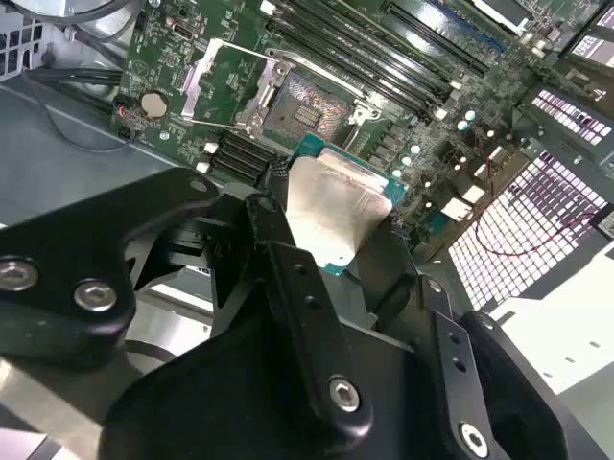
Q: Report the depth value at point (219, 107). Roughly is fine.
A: I'd estimate 31 centimetres.
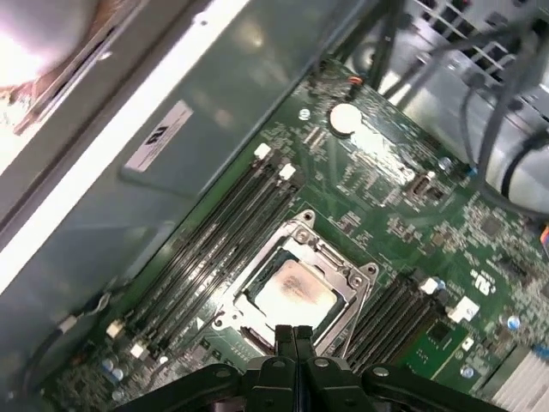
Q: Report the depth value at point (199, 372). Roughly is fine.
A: I'd estimate 10 centimetres.
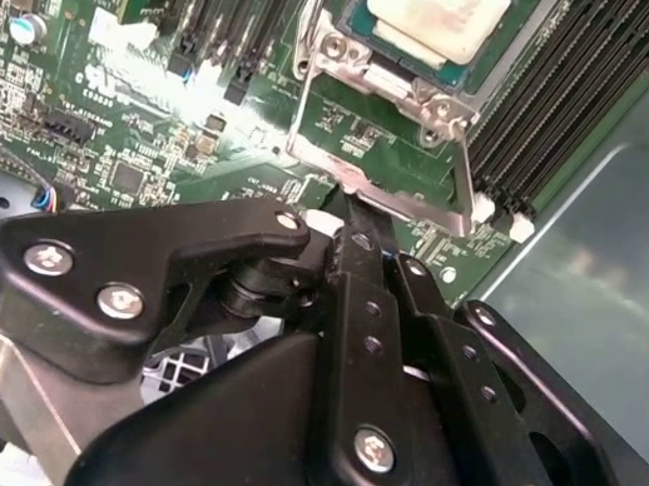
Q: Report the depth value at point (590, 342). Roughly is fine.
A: I'd estimate 17 centimetres.
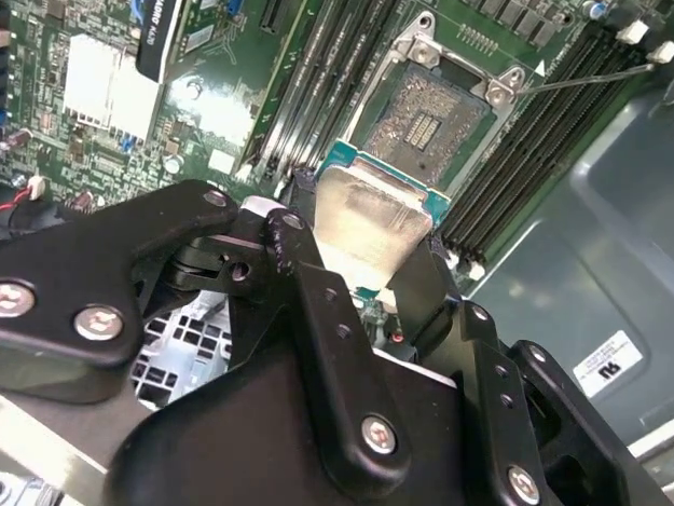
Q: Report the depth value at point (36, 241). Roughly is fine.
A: I'd estimate 7 centimetres.
